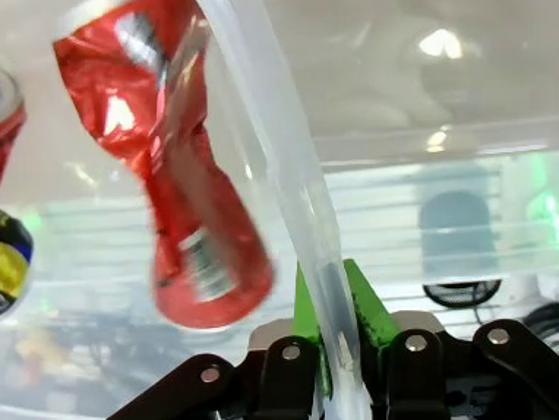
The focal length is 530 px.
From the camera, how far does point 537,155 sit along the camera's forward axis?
0.354 meters

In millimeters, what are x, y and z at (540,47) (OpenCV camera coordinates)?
(171, -105, 308)

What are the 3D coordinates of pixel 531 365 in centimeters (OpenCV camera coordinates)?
(5.0, 3.2, 9.5)

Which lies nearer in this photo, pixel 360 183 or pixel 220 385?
pixel 220 385

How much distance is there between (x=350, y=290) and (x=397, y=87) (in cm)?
25.1

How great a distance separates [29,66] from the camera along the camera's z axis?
0.368 metres

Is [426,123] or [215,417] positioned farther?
[426,123]

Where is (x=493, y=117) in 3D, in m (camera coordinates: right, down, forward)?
(0.149, -0.063, 0.345)

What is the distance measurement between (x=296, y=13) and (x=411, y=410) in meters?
0.291

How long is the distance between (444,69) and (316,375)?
0.279 metres

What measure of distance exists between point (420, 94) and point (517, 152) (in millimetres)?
86

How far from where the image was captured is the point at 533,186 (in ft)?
1.211

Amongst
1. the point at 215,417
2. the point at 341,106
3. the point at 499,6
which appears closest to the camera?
the point at 215,417

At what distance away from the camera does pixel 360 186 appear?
0.400 meters

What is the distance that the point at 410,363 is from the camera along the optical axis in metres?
0.101

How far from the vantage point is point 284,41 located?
34.2cm

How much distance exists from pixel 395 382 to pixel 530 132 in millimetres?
305

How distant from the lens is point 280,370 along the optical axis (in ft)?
0.343

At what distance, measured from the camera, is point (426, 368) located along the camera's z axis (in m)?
0.099

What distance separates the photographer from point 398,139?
0.369m

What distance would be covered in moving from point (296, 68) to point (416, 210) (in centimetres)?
14.5

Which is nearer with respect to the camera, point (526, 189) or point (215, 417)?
point (215, 417)

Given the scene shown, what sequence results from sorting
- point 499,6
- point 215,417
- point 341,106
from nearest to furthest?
point 215,417
point 499,6
point 341,106
